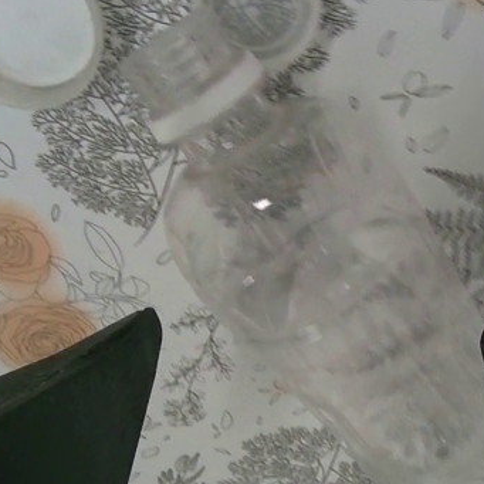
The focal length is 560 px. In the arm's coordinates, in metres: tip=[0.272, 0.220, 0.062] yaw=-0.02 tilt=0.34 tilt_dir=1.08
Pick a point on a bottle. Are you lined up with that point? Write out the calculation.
Bottle: at (301, 239)
Spot straight below the gripper: (296, 229)
Gap right in the picture ≈ 0.002 m
Gap up in the picture ≈ -0.004 m
Picture right, in the arm's axes = (cos(yaw), sin(yaw)) = (cos(-0.02), sin(-0.02)) = (1.000, -0.020)
Picture up, in the arm's axes = (-sin(yaw), cos(yaw)) = (0.020, 1.000)
Move = gap right · picture right + gap up · picture up = 0.002 · (1.000, -0.020) + (-0.004) · (0.020, 1.000) = (0.002, -0.004) m
Goal = tip + move = (0.272, 0.220) + (0.002, -0.004) = (0.274, 0.216) m
Distance to move = √(0.002² + (-0.004)²) = 0.004 m
Lined up (within 0.02 m)? 0.004 < 0.02, so yes
